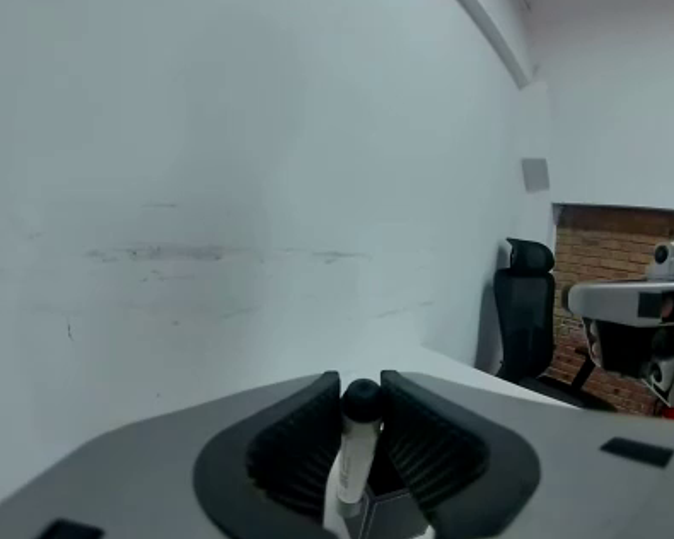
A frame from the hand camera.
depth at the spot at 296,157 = 43.6 cm
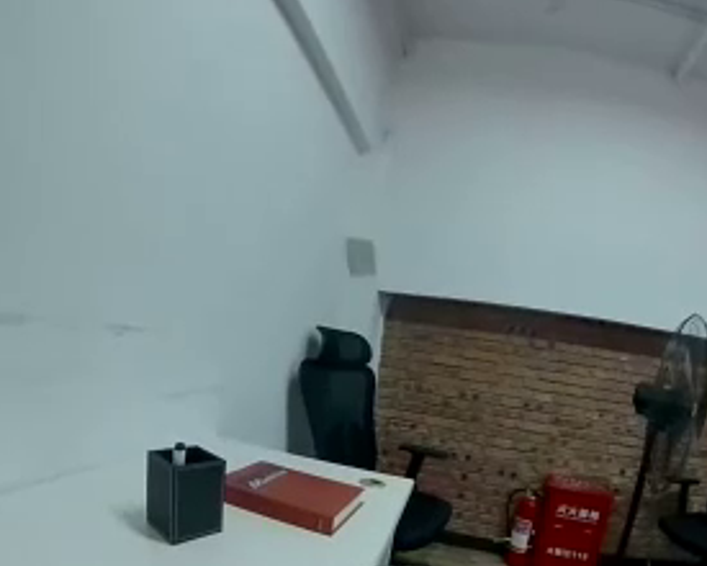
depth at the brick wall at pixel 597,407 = 184.3 cm
